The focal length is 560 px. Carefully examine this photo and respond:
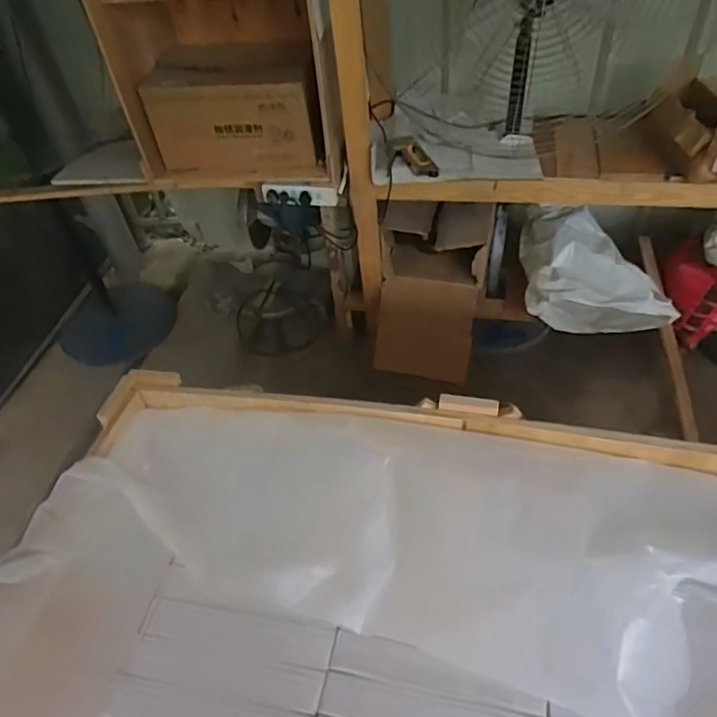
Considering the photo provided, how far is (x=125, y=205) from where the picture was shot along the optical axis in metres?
2.291

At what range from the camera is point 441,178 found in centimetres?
142.0

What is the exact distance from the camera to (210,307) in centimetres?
209.5

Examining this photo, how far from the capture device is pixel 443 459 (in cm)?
78.0

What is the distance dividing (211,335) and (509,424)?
1518mm

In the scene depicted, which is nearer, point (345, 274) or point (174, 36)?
point (174, 36)

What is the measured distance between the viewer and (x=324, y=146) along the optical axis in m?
1.402

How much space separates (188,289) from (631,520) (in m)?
1.825

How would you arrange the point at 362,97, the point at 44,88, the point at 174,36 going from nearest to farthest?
the point at 362,97 → the point at 174,36 → the point at 44,88

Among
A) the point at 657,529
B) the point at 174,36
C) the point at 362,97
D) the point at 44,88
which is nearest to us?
the point at 657,529

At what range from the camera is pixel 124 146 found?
173.9 cm

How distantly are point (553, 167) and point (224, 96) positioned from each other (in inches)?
33.44

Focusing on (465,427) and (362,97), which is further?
(362,97)

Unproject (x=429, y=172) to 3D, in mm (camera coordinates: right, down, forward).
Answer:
(178, -470, 1418)

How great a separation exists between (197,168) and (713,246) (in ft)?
4.517

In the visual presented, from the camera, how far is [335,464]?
2.675ft

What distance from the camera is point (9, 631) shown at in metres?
0.625

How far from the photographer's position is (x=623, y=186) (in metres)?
1.372

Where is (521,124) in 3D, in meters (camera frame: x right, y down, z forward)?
(0.439, -0.628, 1.510)

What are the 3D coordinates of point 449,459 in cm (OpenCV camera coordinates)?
(12.6, 14.0, 77.9)

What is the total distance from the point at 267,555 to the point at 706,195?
1.262m

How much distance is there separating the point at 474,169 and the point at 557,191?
0.216 metres

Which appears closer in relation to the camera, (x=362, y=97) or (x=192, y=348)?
(x=362, y=97)
